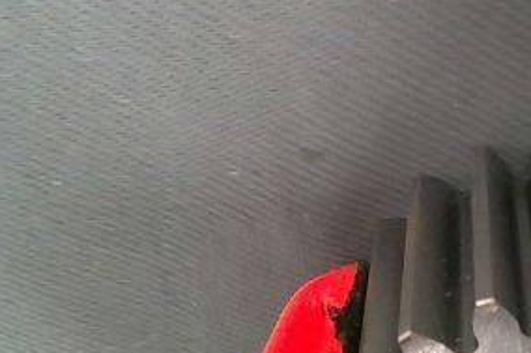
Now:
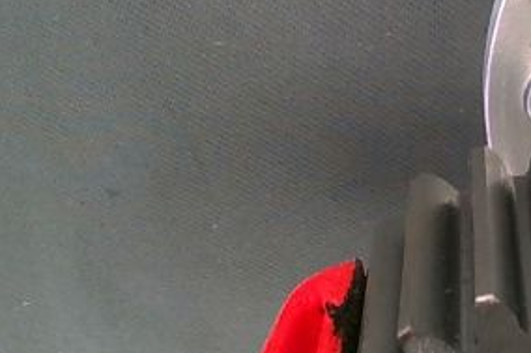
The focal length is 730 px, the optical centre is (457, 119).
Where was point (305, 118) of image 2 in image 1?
out of view
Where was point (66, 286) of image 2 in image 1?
[215, 299]
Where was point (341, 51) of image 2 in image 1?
out of view
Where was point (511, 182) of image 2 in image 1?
on the gripper
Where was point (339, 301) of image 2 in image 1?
on the gripper
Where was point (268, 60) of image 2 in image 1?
out of view
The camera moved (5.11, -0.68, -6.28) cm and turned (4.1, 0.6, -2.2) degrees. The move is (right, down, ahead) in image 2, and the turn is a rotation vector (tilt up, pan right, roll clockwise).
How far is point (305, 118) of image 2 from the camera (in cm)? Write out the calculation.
In image 1: out of view, so can't triangulate
Depth: about 14.0 cm
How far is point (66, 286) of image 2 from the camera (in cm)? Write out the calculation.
In image 1: (215, 299)
Lens distortion: small
With the camera's turn undone = (215, 299) rotated by (-4.1, -0.6, 2.2) degrees = (194, 346)
Disparity in x = 194 - 66 = 128 px
Pixels from centre = 194 - 457 = -263 px
Depth = (focal length * move right - pixels from centre * move ahead) / disparity = (730 * 5.11 - (-263) * (-6.28)) / 128 = (3730.3 - 1651.64) / 128 = 2078.66 / 128 = 16.2 cm
